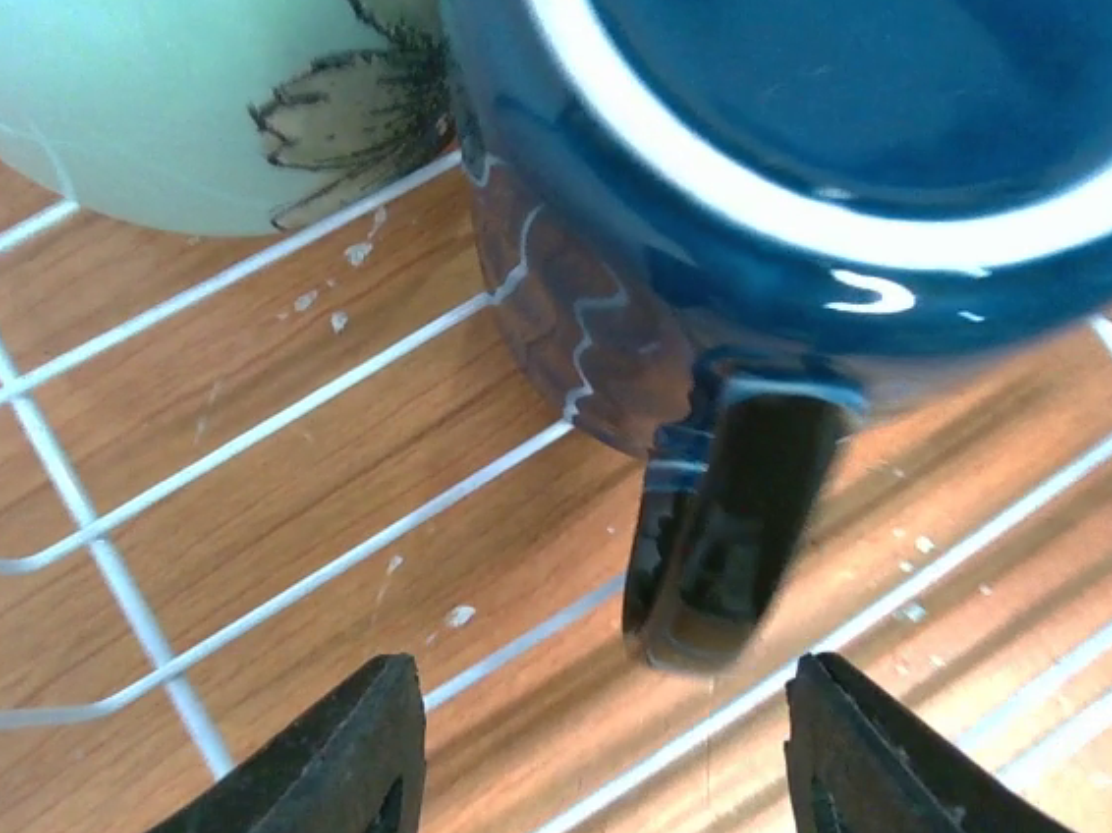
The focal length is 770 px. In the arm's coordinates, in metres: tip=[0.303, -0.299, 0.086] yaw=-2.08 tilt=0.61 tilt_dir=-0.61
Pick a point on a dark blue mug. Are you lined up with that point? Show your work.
Dark blue mug: pixel (784, 276)
Going straight down, the gripper lands at: (581, 638)
Error right in the image ≈ 0.013 m
Error up in the image ≈ 0.042 m
Image right, in the arm's axes = (cos(yaw), sin(yaw)) = (cos(-2.08), sin(-2.08)) = (-0.487, -0.873)
Image up, in the arm's axes = (-sin(yaw), cos(yaw)) = (0.873, -0.487)
Move = error right × image right + error up × image up = 0.013 × (-0.487, -0.873) + 0.042 × (0.873, -0.487) = (0.030, -0.032) m
New position = tip + move = (0.303, -0.299) + (0.030, -0.032) = (0.333, -0.331) m
Length of the move = √(0.030² + (-0.032)²) = 0.044 m
Lined up (within 0.02 m)? 0.044 ≥ 0.02, so no
